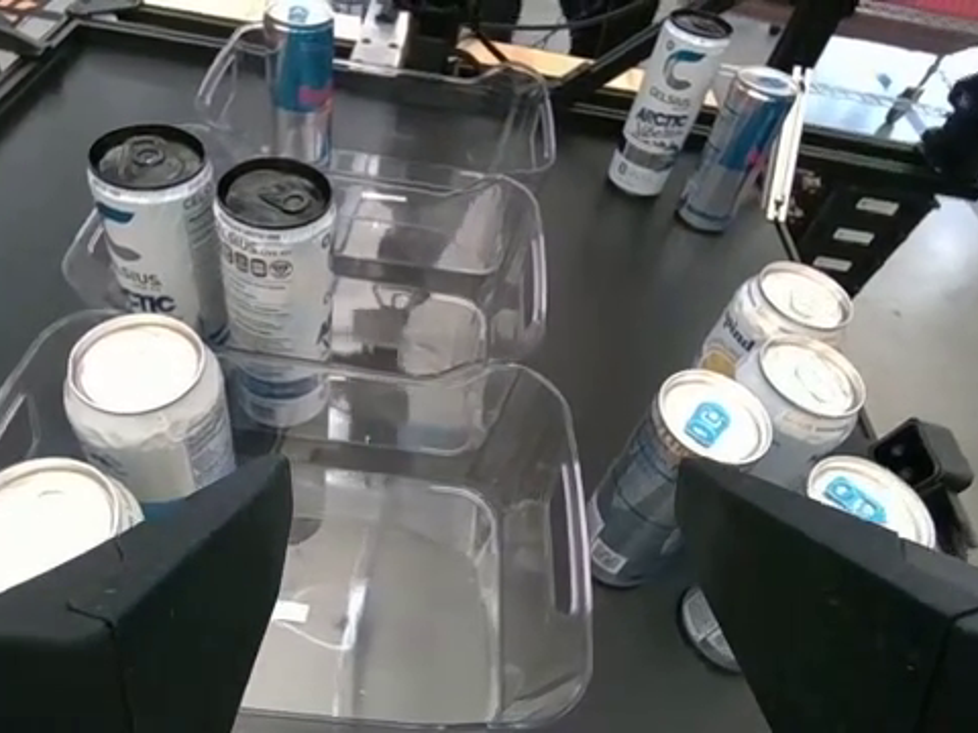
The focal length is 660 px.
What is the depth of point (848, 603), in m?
0.069
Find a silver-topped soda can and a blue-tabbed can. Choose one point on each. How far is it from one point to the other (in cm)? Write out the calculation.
Silver-topped soda can: pixel (47, 508), depth ~ 22.7 cm
Blue-tabbed can: pixel (763, 92), depth ~ 52.7 cm
Difference in the image plane ~ 48.3 cm
Depth difference = 52.7 - 22.7 = 30.0 cm
Straight-line distance = sqrt(difference in the image plane**2 + depth difference**2) = sqrt(48.3**2 + 30.0**2) = 56.9 cm
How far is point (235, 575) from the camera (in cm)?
8.3
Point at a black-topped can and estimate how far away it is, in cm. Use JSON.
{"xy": [274, 206], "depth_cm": 30.0}
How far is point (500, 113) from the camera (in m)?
0.703
